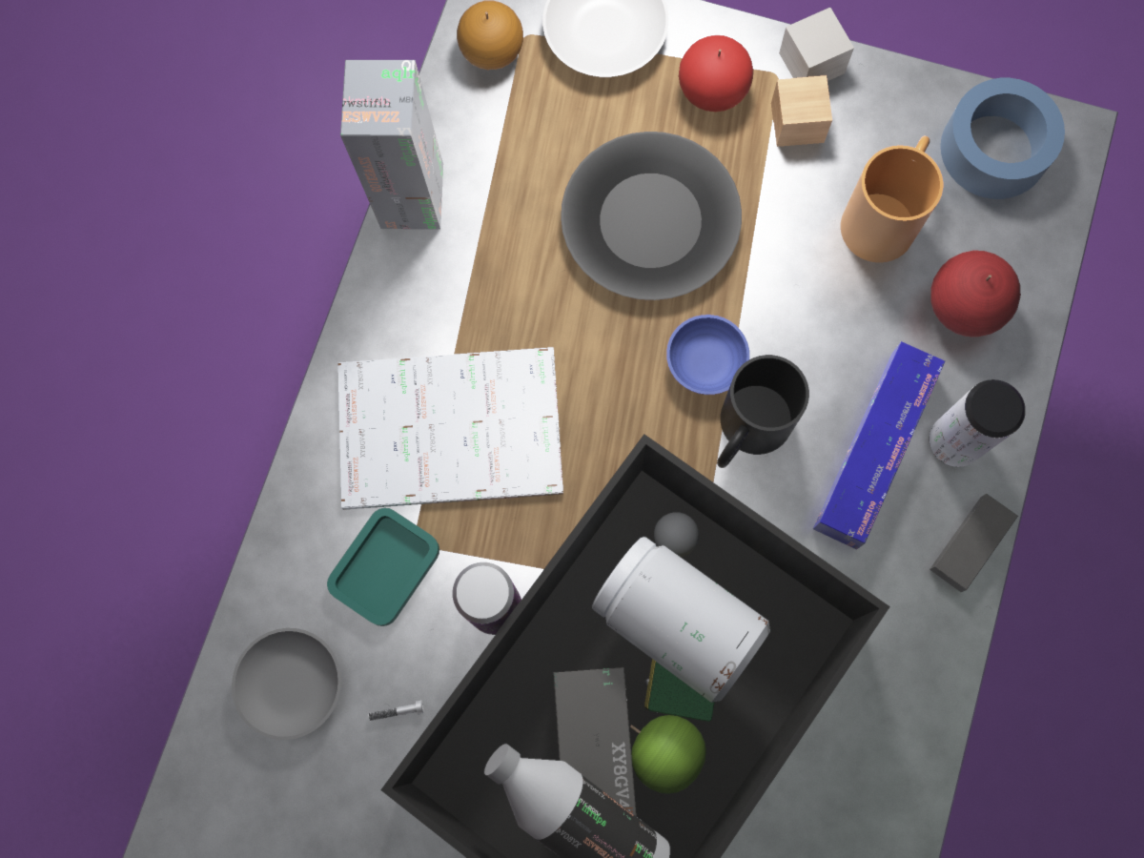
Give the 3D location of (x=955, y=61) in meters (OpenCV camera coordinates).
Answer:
(0.634, -0.607, 2.098)

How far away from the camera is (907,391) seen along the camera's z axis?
3.993ft

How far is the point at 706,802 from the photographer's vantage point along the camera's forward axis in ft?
3.836

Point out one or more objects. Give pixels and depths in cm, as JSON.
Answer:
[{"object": "mug", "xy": [765, 404], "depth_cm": 125.5}, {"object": "ball", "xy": [677, 533], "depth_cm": 118.5}]

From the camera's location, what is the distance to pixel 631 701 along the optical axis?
3.911 feet

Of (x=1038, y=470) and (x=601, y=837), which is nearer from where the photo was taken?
(x=601, y=837)

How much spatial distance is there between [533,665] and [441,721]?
0.471 ft

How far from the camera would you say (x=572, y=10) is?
4.457 feet

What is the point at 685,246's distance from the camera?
1296mm

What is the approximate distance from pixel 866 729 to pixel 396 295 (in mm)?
626

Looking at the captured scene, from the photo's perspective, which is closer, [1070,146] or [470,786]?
[470,786]

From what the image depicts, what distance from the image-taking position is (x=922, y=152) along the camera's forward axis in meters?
1.202

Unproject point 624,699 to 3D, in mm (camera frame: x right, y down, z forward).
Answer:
(47, 238, 1119)

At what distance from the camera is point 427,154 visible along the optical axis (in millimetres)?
1208

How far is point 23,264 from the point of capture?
6.725 ft

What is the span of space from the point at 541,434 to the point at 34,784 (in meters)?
1.100

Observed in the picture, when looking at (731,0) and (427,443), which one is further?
(731,0)

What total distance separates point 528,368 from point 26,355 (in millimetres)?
1115
